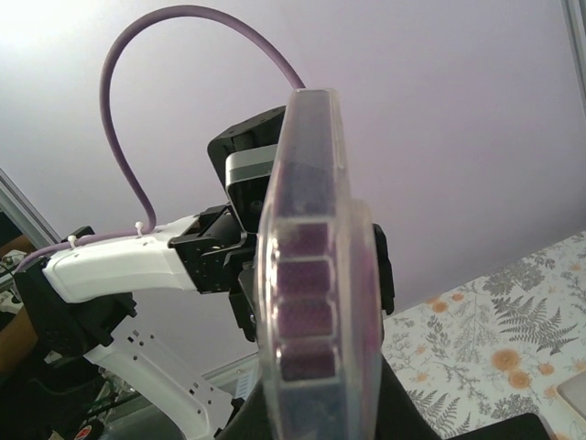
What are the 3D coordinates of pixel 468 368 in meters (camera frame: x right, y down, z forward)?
(0.273, 0.230, 0.587)

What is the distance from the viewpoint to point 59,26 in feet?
2.114

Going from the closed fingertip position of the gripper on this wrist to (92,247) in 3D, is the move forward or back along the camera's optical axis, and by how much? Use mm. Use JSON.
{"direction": "forward", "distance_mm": 322}

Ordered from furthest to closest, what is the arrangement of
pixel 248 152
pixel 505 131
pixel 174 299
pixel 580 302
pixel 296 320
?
1. pixel 174 299
2. pixel 505 131
3. pixel 580 302
4. pixel 248 152
5. pixel 296 320

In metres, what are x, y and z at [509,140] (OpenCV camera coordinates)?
(0.404, -0.148, 0.700)

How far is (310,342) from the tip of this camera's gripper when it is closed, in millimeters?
49

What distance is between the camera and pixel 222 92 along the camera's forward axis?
0.678m

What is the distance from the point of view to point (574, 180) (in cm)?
72.5

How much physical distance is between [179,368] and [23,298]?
0.642ft

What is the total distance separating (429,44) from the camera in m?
0.642

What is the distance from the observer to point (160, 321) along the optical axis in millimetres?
871

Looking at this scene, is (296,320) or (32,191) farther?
(32,191)

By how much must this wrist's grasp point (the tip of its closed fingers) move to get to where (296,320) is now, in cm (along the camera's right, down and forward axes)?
(-0.9, -2.2, -4.4)

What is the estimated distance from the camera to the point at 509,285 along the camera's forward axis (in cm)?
68.4

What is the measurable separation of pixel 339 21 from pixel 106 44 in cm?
37.5

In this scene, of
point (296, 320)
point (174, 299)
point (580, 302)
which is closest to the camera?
point (296, 320)

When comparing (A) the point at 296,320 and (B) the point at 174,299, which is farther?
(B) the point at 174,299

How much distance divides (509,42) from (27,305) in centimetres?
78.7

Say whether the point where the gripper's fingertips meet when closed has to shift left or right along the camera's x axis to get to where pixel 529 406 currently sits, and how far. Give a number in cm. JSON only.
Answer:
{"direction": "right", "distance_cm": 30.3}

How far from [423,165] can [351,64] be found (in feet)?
0.741

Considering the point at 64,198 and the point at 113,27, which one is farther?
the point at 64,198

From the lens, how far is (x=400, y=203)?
75.2cm

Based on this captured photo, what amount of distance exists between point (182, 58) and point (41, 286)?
413 mm

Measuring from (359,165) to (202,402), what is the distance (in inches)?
18.23

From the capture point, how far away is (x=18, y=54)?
662 mm

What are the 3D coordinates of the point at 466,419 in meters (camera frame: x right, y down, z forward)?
(0.240, 0.276, 0.521)

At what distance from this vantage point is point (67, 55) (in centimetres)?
66.1
